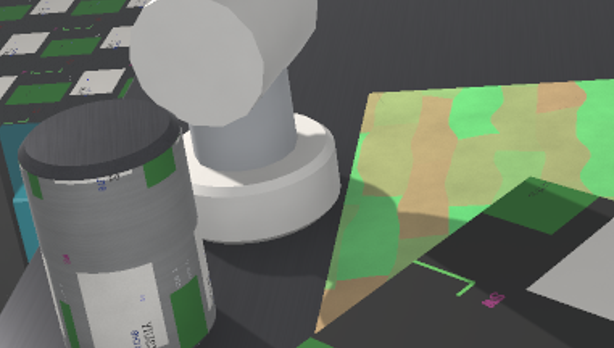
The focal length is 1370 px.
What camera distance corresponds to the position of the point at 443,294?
1.808 ft

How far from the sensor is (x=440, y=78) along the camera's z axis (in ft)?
2.890

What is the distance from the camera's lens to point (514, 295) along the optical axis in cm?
54.3

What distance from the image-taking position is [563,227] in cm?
58.3

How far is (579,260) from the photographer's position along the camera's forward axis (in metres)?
0.560

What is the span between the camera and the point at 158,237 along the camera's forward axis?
23.94 inches

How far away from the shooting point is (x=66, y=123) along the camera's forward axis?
0.627m

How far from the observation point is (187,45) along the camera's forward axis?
26.88 inches
